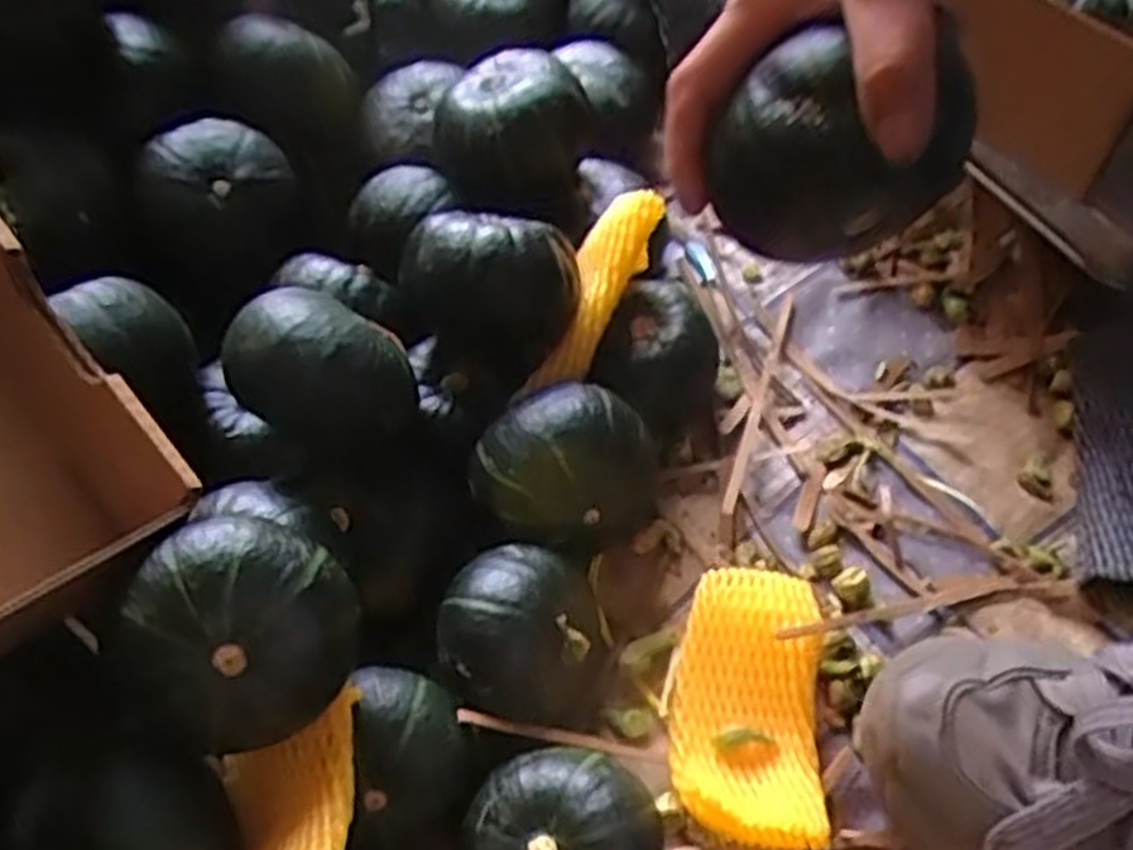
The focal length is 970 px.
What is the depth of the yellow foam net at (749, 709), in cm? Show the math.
Edges: (738, 568), (752, 849)
Actual span ≈ 14.0 cm
Span in pixels = √((752 - 738)² + (849 - 568)²) = 281 px
Distance from the camera = focal length × actual span / span in pixels = 970 × 14.0 / 281 = 48.3 cm
